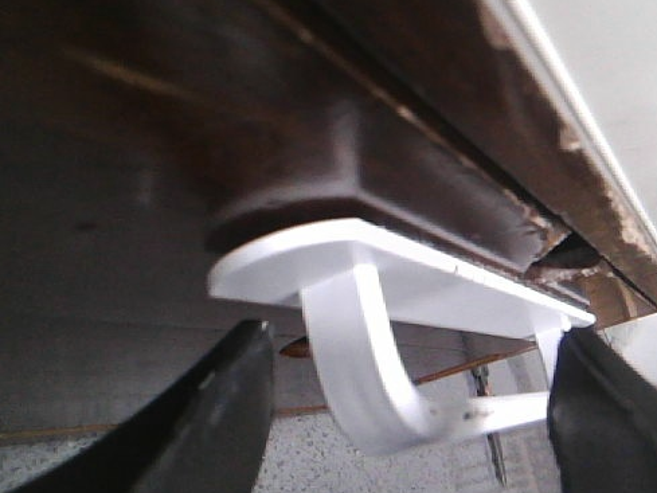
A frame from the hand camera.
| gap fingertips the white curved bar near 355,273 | 2 cm. |
